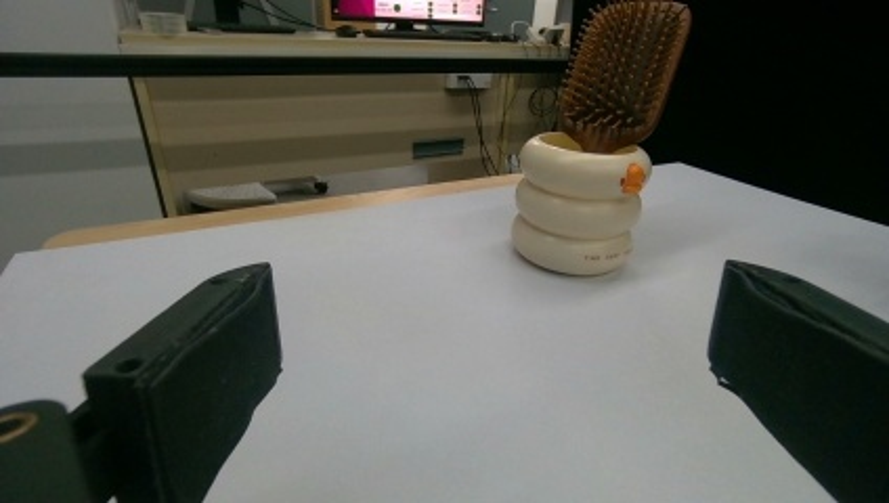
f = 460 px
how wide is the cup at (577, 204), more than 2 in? yes
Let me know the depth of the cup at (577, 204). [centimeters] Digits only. 34.2
